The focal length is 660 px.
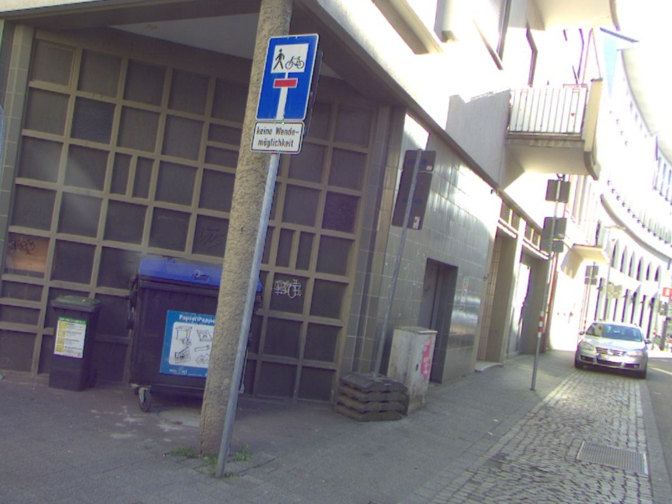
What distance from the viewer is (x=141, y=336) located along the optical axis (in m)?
6.06

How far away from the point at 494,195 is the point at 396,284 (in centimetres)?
618

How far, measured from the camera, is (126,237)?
23.1 feet

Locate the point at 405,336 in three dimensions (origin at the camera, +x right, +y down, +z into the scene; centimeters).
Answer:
(82, 100, 833)

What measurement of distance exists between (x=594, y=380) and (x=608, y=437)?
855cm

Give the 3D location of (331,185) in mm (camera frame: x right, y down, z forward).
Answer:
(-72, -750, 7924)

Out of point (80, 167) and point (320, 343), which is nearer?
point (80, 167)

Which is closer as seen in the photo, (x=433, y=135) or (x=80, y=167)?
(x=80, y=167)

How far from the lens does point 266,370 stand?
25.3 ft

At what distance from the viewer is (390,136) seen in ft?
26.9

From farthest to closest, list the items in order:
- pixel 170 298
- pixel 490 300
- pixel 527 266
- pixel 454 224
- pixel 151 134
pixel 527 266
pixel 490 300
pixel 454 224
pixel 151 134
pixel 170 298

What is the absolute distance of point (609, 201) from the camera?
43228 millimetres

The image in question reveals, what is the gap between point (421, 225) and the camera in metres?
7.63

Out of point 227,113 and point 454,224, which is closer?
point 227,113

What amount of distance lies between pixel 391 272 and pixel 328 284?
0.83 m

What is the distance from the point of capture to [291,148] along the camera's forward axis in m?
4.80

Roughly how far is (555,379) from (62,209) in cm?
1262

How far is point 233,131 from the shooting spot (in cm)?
746

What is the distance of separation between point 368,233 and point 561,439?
3.53 meters

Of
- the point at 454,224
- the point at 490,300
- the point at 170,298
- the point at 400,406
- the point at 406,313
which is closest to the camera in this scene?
the point at 170,298

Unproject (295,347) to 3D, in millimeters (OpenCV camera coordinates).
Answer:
(-496, 1089, 7810)

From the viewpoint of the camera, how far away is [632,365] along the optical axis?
19.8 m

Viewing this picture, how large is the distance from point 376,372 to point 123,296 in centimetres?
305
